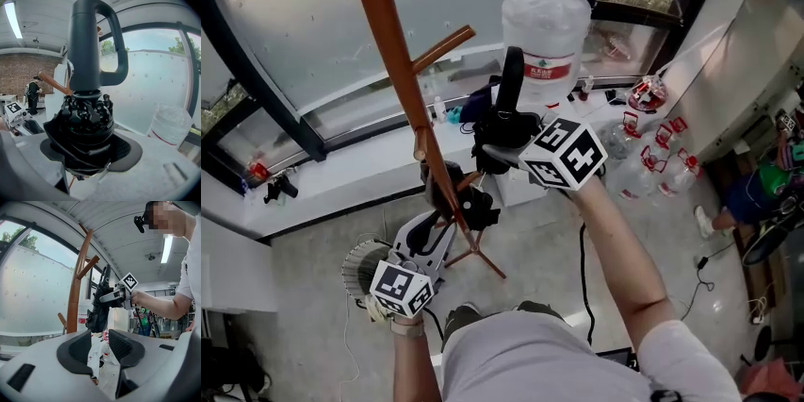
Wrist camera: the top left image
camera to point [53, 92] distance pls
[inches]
83.6
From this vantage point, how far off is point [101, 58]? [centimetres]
114.3
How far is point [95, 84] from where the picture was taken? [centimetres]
7.5
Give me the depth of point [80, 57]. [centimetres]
5.8
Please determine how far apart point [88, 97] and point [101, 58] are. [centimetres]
140.2
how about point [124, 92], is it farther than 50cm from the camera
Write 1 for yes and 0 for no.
1
